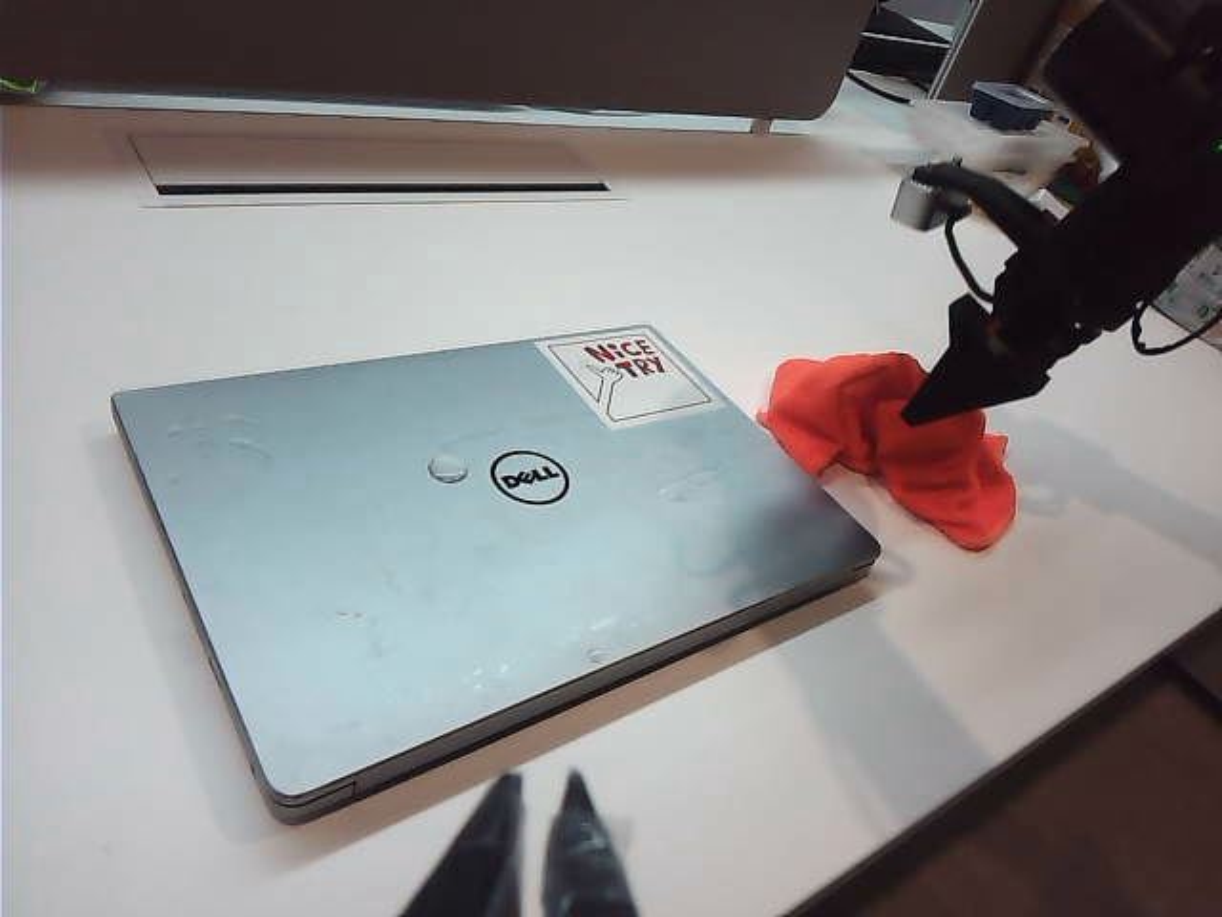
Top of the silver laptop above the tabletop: 2.0 cm
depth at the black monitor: 96.4 cm
